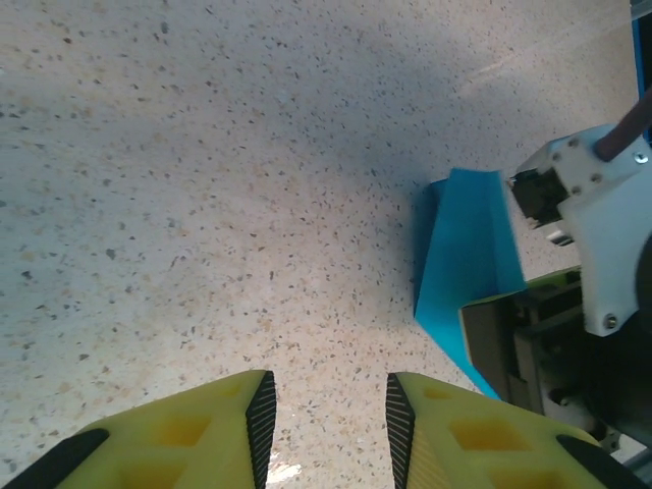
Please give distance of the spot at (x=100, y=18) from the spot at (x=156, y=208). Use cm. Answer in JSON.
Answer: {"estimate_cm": 8.2}
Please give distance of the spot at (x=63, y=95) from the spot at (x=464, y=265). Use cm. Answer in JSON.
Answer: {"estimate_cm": 21.6}
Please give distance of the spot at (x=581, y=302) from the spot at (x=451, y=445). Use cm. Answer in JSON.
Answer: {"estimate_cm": 14.6}
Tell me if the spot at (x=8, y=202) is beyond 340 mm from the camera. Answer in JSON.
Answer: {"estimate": false}
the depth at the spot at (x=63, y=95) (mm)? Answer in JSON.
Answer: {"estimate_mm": 153}
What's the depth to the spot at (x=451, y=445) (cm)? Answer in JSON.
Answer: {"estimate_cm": 6.1}
